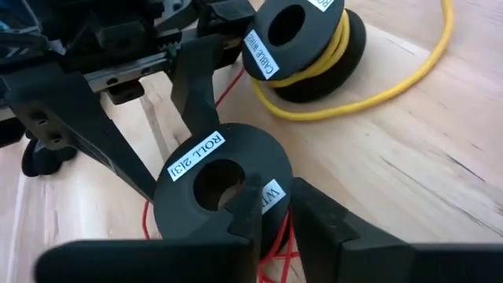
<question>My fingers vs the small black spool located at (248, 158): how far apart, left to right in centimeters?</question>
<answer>1.2 cm to the left</answer>
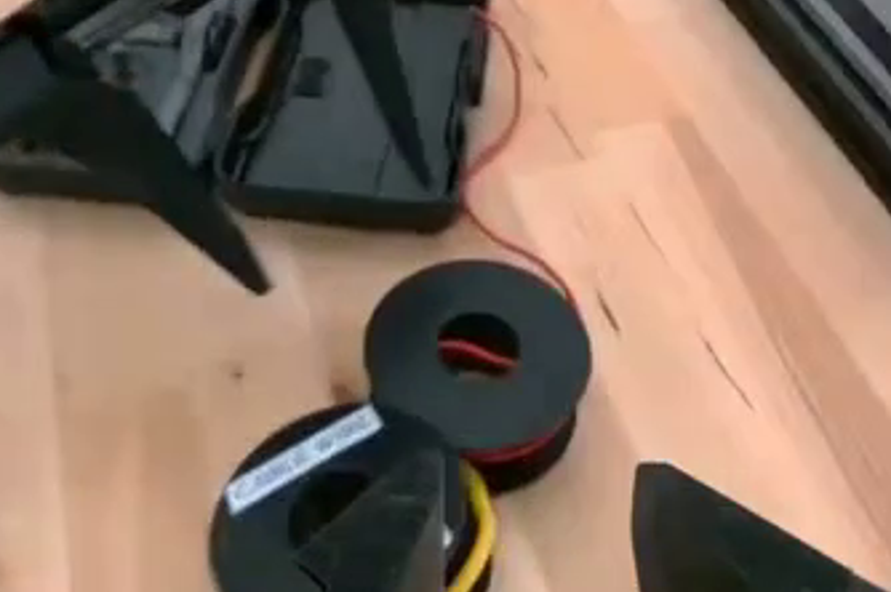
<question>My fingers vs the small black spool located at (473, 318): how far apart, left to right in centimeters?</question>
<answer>0.8 cm to the left</answer>
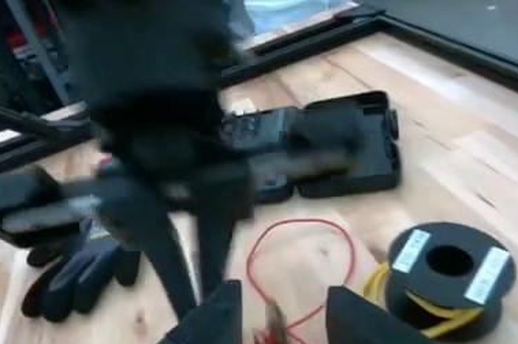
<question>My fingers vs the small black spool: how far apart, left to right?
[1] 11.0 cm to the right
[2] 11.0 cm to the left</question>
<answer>[1]</answer>
